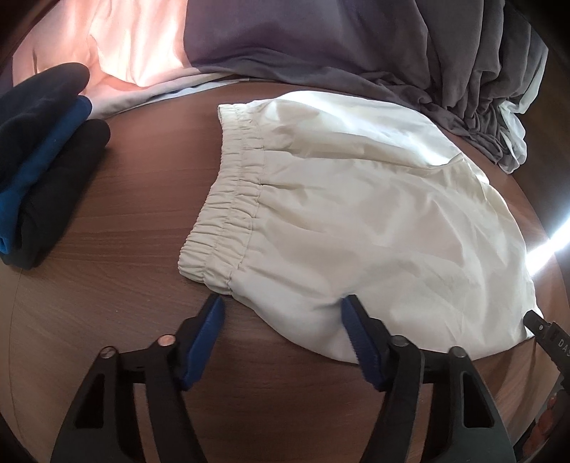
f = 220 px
the spot at (333, 422)/the spot at (413, 273) closer to camera = The spot at (333, 422)
the spot at (311, 230) distance from lens = 13.7 centimeters
additional distance the spot at (148, 152) beyond the spot at (218, 317) = 9.6 centimeters
the spot at (353, 138) distance from lens = 19.2 centimeters
the spot at (353, 217) depth from viewpoint = 14.7 centimeters
